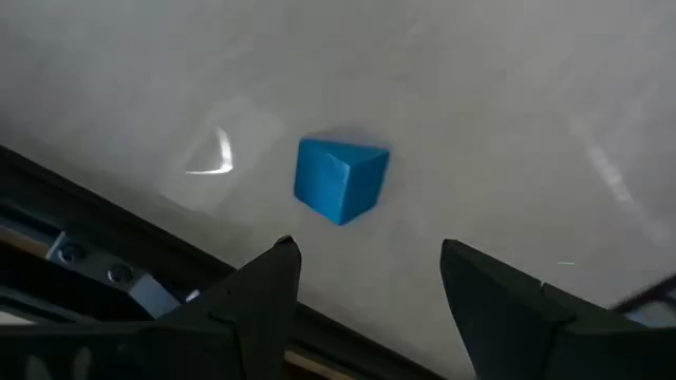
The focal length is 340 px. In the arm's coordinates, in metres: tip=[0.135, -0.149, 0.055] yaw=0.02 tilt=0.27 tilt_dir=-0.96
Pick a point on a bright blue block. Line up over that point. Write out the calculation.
Bright blue block: at (340, 179)
Spot straight below the gripper: (347, 176)
Error right in the picture ≈ -0.003 m
Error up in the picture ≈ -0.003 m
Picture right, in the arm's axes = (cos(yaw), sin(yaw)) = (cos(0.02), sin(0.02)) = (1.000, 0.020)
Picture up, in the arm's axes = (-sin(yaw), cos(yaw)) = (-0.020, 1.000)
Move = error right × picture right + error up × picture up = -0.003 × (1.000, 0.020) + (-0.003) × (-0.020, 1.000) = (-0.003, -0.003) m
Goal = tip + move = (0.135, -0.149) + (-0.003, -0.003) = (0.132, -0.152) m
Length of the move = √((-0.003)² + (-0.003)²) = 0.004 m
Lined up to begin with (within 0.02 m)? 0.004 < 0.02, so yes
